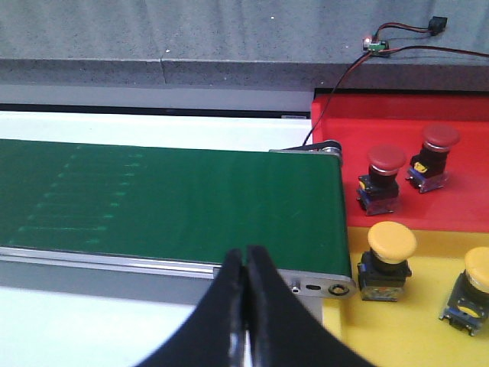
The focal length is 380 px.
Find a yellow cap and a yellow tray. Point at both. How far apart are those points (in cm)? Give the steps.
Yellow cap: pixel (393, 241), depth ≈ 31.0 cm
Yellow tray: pixel (403, 332), depth ≈ 33.0 cm
Gap across the image ≈ 8.5 cm
Depth gap = 33.0 - 31.0 = 2.0 cm
Distance = √(gap across the image² + depth gap²) = √(8.5² + 2.0²) = 8.7 cm
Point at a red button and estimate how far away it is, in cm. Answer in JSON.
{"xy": [387, 157], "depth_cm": 38.6}
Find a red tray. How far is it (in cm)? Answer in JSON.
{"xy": [362, 121], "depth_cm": 56.8}
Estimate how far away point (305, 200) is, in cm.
35.9
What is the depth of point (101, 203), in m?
0.37
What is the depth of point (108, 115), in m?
0.63
